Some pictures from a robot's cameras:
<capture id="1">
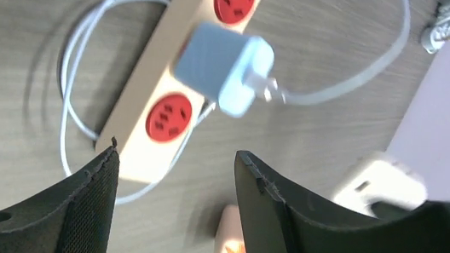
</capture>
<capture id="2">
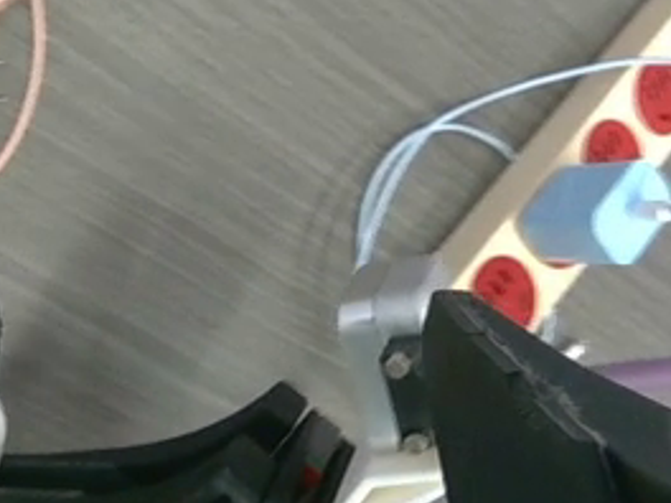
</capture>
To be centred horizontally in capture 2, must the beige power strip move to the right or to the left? left
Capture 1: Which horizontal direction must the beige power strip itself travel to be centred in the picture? right
